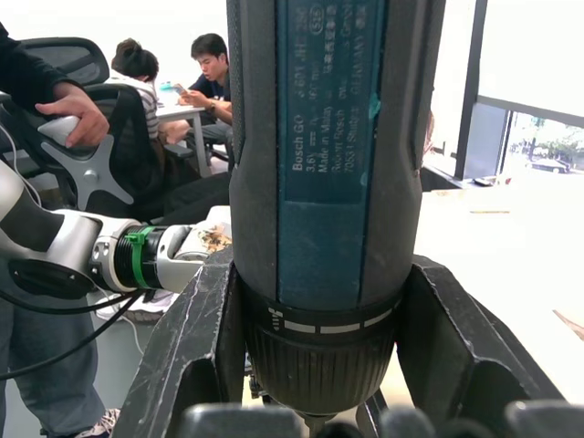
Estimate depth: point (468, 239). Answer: About 0.472 m.
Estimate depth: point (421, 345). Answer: About 0.073 m.
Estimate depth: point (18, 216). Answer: About 0.287 m.
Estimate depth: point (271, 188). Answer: About 0.062 m.
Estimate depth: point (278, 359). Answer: About 0.078 m.
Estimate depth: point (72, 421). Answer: About 0.899 m.
